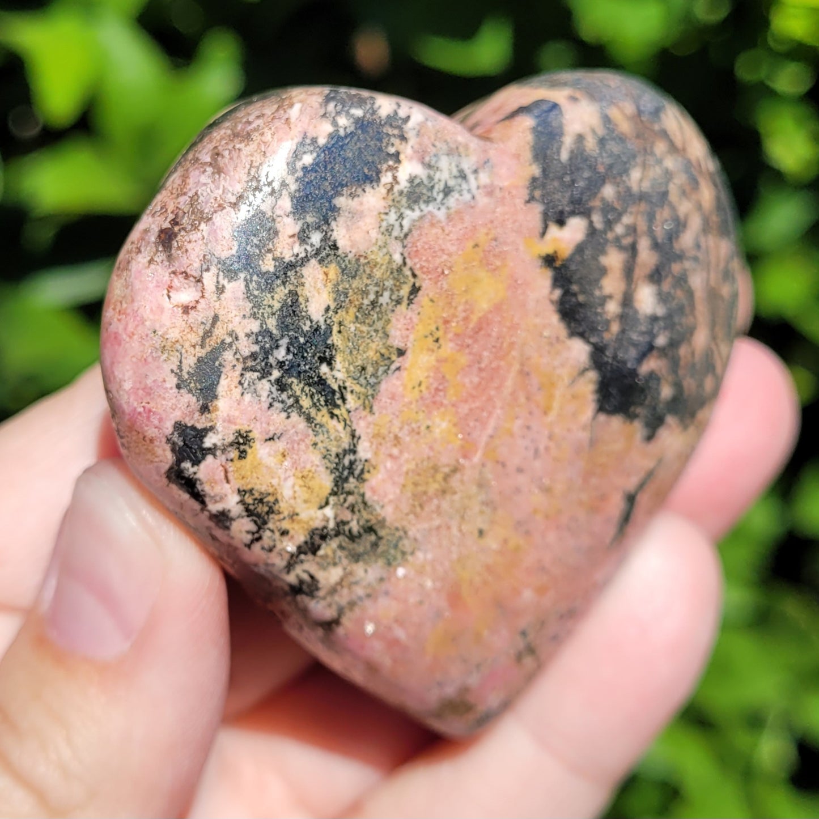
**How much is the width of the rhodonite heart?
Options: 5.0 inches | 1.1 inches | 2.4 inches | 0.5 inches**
2.4 inches

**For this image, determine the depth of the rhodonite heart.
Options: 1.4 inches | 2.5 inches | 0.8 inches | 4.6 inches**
4.6 inches

